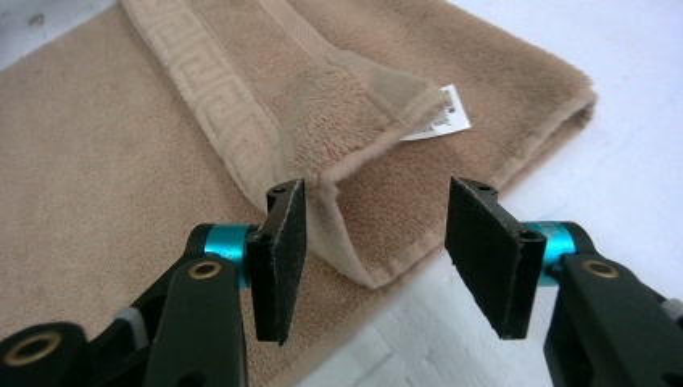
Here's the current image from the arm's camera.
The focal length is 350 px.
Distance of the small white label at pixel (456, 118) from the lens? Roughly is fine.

I'd estimate 7 inches.

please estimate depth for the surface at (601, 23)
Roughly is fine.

Maybe 8 inches.

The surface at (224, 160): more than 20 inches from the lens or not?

no

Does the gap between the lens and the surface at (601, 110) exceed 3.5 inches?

yes

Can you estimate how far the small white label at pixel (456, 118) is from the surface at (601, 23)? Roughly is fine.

4 inches

